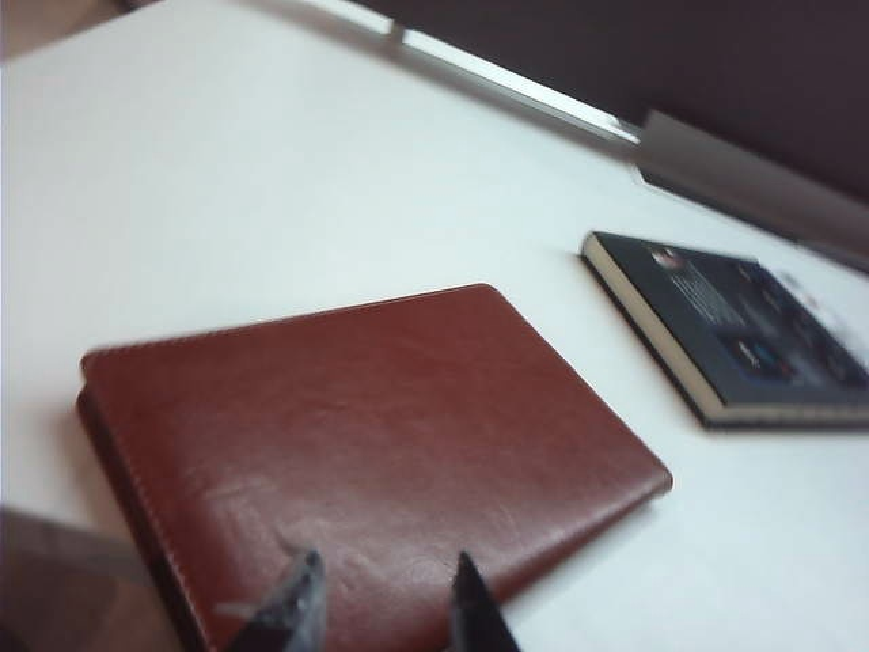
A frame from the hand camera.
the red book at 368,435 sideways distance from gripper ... Left: 2 cm
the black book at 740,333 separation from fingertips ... 41 cm
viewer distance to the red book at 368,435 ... 24 cm
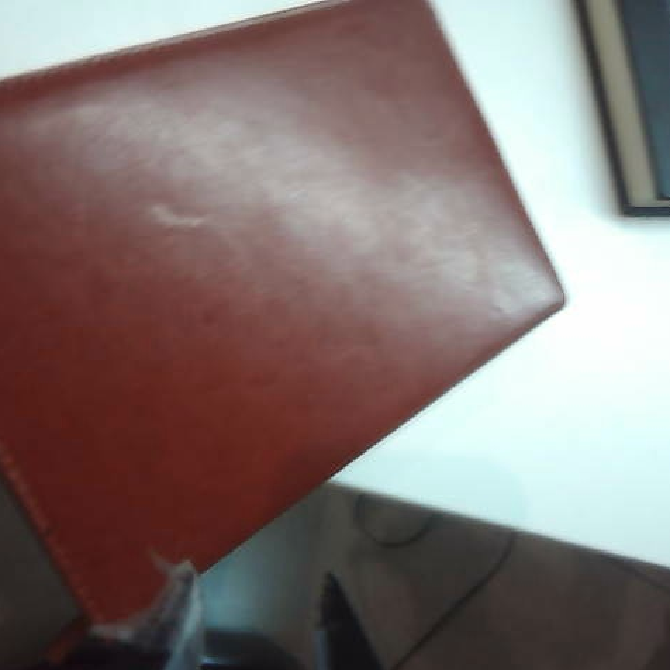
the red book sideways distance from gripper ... Left: 3 cm
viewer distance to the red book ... 19 cm
